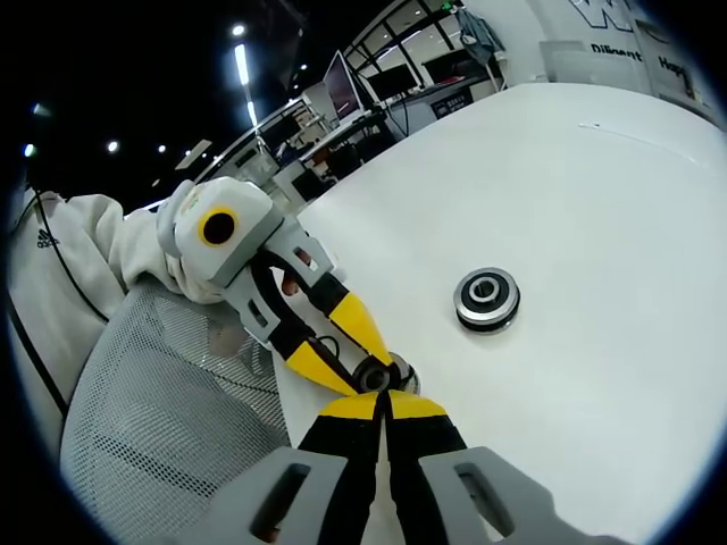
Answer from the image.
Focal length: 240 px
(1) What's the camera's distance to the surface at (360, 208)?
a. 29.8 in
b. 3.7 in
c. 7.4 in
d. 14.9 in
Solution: d
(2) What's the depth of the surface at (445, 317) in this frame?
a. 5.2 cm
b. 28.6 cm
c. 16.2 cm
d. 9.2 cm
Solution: c
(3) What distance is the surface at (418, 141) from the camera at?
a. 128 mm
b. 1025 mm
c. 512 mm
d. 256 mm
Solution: c
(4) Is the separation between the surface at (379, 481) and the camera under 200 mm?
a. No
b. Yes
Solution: b
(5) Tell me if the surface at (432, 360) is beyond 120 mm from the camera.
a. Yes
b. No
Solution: a
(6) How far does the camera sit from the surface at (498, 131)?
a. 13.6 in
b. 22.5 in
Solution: a
